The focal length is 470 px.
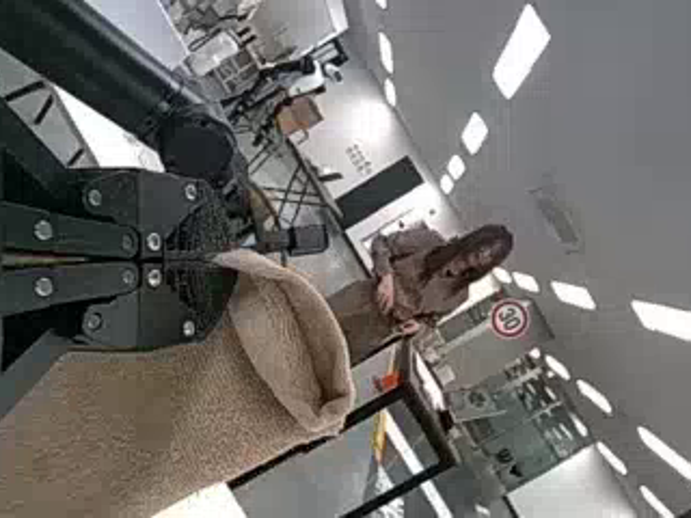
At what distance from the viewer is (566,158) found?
4086 millimetres

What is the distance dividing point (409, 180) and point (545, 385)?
427.4 centimetres

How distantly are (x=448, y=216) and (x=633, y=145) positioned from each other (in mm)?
5117

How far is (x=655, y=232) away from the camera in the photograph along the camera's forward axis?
3.450m

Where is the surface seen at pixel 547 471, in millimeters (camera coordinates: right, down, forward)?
(3446, 3640, 7666)

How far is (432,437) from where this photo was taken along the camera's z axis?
1652 mm

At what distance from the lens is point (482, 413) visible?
195.2cm

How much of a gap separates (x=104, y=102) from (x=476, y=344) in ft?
21.863

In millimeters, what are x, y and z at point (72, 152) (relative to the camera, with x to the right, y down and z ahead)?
(-1331, -525, 2430)

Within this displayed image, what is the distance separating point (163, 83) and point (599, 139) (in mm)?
3854

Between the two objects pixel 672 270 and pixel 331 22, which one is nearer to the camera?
pixel 672 270

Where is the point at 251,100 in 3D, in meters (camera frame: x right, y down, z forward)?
(-0.882, -1.513, 4.561)

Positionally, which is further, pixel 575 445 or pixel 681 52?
pixel 575 445

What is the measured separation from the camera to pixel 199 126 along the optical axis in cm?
46.5

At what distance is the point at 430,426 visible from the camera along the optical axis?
1.648 meters

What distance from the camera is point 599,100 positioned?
329.5cm

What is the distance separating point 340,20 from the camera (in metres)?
7.703

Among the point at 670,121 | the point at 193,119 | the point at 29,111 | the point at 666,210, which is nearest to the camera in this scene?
the point at 193,119

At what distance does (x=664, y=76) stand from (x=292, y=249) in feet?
10.088

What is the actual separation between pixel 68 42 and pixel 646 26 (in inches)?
125.81

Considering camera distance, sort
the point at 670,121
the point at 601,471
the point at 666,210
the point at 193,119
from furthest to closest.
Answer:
the point at 601,471, the point at 666,210, the point at 670,121, the point at 193,119

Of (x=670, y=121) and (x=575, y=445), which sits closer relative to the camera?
(x=670, y=121)

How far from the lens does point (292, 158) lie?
21.357ft
